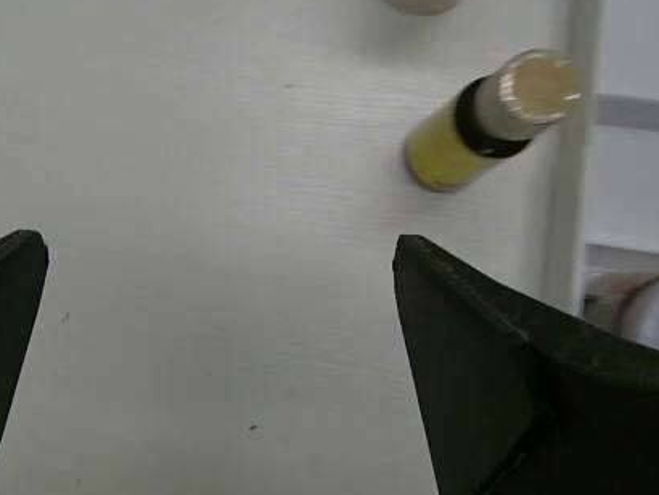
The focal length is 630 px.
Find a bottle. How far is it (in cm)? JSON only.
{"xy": [492, 121], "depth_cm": 23.6}
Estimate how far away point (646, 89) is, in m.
0.359
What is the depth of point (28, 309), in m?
0.139
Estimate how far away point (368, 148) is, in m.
0.372
